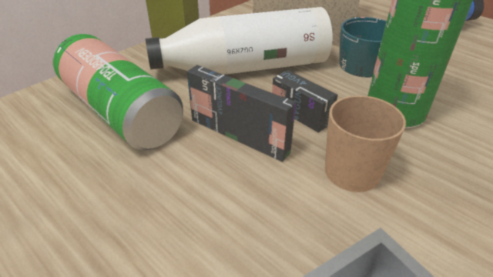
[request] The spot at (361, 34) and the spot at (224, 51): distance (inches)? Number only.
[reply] 6.3
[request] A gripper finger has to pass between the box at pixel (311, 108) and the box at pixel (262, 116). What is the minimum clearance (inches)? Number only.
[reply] 1.4
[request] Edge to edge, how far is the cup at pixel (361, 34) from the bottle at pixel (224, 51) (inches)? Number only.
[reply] 0.5
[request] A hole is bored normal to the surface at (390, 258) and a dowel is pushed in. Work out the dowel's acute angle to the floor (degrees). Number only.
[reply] 0
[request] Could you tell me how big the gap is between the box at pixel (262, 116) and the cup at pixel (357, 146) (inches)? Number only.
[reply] 1.0
